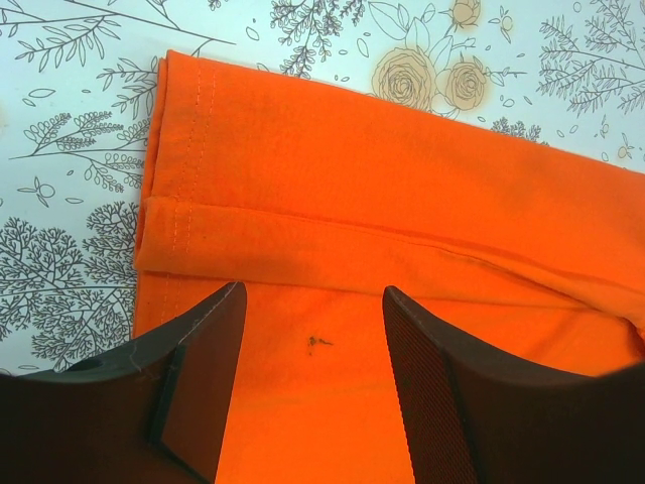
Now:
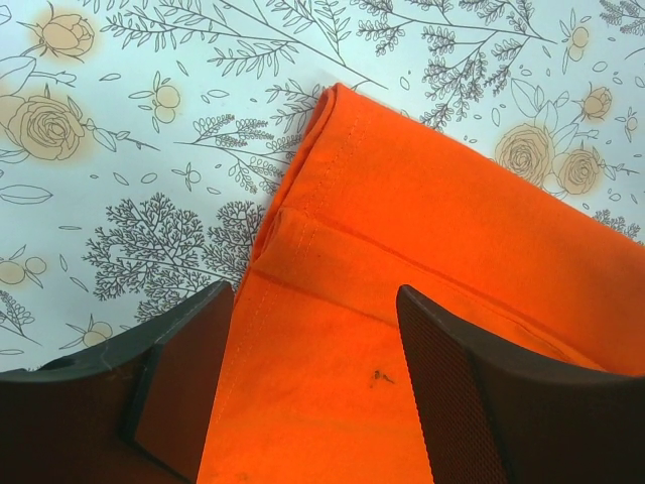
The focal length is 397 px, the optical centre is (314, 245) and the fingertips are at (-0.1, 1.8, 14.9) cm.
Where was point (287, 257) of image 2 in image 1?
[166, 248]
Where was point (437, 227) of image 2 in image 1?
[329, 177]
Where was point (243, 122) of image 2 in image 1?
[82, 118]
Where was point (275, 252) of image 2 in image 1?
[151, 247]
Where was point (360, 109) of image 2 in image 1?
[199, 74]
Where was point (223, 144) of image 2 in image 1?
[67, 148]
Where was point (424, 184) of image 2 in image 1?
[301, 136]
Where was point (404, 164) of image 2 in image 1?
[272, 121]
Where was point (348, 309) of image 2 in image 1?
[262, 284]
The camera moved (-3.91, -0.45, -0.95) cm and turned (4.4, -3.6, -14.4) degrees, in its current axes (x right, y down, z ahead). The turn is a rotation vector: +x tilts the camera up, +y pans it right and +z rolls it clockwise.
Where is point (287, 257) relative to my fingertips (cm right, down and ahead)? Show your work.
Match in image 1: (166, 248)
Lens distortion: small
Corrected for the turn = (166, 248) rotated by (-4.4, 3.6, 14.4) degrees = (194, 245)
Parallax in x = 194 - 287 = -93 px
Pixels from centre = 194 - 314 = -120 px
Depth = (focal length · move right - pixels from centre · move ahead) / parallax = (397 · (-3.91) - (-120) · (-0.95)) / (-93) = (-1552.27 - 114) / (-93) = -1666.27 / (-93) = 17.9 cm
Right of the camera = (x - centre x) · depth / focal length = (287 - 314) · 17.9 / 397 = -1.2 cm
Down from the camera = (y - centre y) · depth / focal length = (257 - 245) · 17.9 / 397 = 0.5 cm
From the fingertips = (right, down, depth) - fingertips = (-1.2, 0.5, 17.9) - (-0.1, 1.8, 14.9) = (-1.1, -1.3, 3.0) cm
Would closing now pinch that exact spot? no
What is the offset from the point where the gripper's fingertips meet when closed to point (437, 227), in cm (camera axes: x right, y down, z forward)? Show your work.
Match in image 1: (329, 177)
Lens distortion: small
Corrected for the turn = (329, 177) rotated by (-4.4, 3.6, 14.4) degrees = (366, 216)
Parallax in x = 366 - 437 = -71 px
Pixels from centre = 366 - 314 = 52 px
Depth = (focal length · move right - pixels from centre · move ahead) / parallax = (397 · (-3.91) - 52 · (-0.95)) / (-71) = (-1552.27 - (-49.4)) / (-71) = -1502.87 / (-71) = 21.2 cm
Right of the camera = (x - centre x) · depth / focal length = (437 - 314) · 21.2 / 397 = 6.6 cm
Down from the camera = (y - centre y) · depth / focal length = (227 - 245) · 21.2 / 397 = -1.0 cm
From the fingertips = (right, down, depth) - fingertips = (6.6, -1.0, 21.2) - (-0.1, 1.8, 14.9) = (6.7, -2.8, 6.3) cm
Would closing now pinch that exact spot? no
